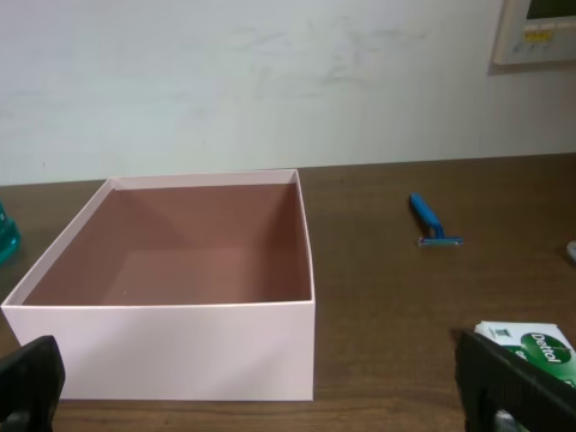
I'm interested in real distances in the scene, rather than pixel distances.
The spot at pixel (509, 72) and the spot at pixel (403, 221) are twenty-nine centimetres apart.
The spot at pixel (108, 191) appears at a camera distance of thirty-seven centimetres.
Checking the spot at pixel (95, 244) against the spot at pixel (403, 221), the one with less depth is the spot at pixel (95, 244).
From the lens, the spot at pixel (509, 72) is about fifty-eight centimetres away.
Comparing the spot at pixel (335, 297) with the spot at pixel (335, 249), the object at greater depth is the spot at pixel (335, 249).
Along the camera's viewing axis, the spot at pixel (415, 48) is fifty-six centimetres out.
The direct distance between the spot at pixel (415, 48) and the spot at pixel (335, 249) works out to thirty-two centimetres.
